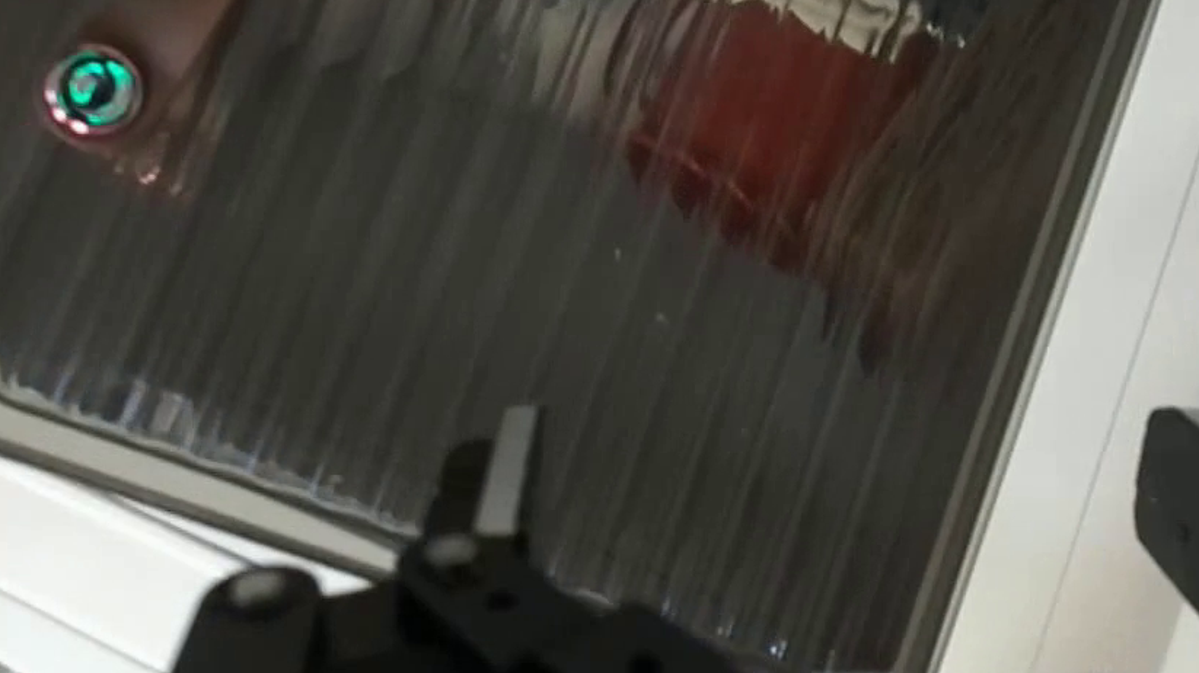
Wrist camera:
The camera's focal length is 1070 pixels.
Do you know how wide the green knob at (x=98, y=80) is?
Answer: roughly 2.5 cm
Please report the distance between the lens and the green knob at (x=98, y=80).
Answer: roughly 27.9 cm
